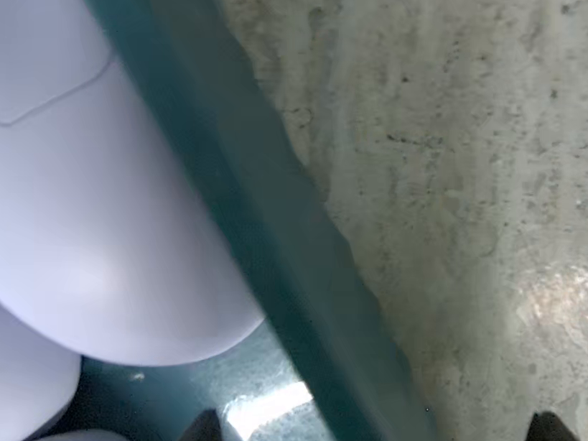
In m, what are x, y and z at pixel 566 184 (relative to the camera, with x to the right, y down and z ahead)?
(0.065, -0.008, 0.108)

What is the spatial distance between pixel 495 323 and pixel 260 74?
8.3 cm

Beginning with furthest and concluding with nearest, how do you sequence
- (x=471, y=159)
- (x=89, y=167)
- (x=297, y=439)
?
(x=297, y=439) > (x=471, y=159) > (x=89, y=167)

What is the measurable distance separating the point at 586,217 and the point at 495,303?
3.0cm

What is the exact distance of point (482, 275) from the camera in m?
0.118

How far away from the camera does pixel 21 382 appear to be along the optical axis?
0.402 ft

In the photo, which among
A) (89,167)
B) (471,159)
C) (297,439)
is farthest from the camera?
(297,439)

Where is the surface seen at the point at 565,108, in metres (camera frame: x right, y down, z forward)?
(0.063, -0.024, 0.103)

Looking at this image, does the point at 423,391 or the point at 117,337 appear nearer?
the point at 117,337

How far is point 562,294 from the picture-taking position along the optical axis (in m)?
0.116

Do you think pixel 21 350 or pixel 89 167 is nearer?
pixel 89 167

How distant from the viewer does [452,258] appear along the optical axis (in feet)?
0.390

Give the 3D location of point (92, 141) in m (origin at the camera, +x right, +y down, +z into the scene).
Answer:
(-0.034, -0.013, 0.089)

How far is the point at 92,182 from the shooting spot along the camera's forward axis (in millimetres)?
91

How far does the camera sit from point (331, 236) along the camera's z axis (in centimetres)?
11.9

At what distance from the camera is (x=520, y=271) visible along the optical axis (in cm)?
11.6

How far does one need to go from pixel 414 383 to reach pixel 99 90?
3.92 inches

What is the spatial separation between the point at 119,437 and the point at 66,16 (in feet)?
0.326

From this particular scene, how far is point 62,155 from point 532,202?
0.100 meters

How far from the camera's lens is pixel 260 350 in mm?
132

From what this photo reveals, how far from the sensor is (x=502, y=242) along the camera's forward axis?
0.115m
